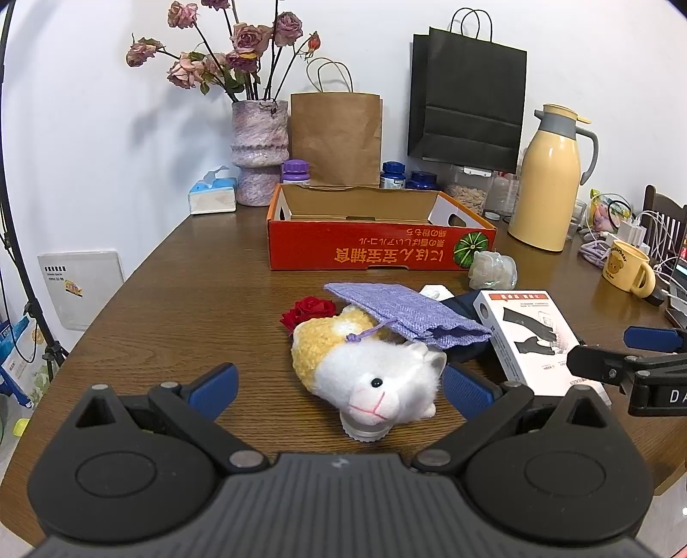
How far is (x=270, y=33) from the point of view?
1.441 ft

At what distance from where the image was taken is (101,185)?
2.314 feet

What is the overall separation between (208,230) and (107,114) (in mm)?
543

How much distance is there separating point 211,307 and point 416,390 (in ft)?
0.834

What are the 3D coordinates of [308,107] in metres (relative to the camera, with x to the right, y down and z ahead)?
(-0.073, -0.396, 0.631)

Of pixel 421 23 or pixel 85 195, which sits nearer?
pixel 421 23

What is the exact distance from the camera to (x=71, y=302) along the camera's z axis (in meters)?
0.870

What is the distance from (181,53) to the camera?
0.422 m

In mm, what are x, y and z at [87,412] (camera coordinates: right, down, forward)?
(-70, 35, 62)

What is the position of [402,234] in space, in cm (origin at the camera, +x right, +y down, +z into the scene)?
(8.0, -6.8, 41.0)

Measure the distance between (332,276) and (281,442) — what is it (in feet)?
0.812

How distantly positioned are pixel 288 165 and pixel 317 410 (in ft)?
1.779

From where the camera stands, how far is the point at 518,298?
0.283m

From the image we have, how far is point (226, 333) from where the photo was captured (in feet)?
0.993

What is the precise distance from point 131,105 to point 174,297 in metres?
0.658

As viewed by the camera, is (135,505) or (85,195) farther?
(85,195)

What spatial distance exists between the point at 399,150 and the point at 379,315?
2.094 feet

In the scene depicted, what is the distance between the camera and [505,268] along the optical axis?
1.185ft

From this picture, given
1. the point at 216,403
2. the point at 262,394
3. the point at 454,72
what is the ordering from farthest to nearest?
the point at 454,72
the point at 262,394
the point at 216,403

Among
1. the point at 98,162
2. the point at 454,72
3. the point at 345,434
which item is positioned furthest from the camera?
the point at 98,162

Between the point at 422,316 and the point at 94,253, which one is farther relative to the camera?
the point at 94,253

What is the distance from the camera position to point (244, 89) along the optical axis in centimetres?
54.9

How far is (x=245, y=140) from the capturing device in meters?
0.593
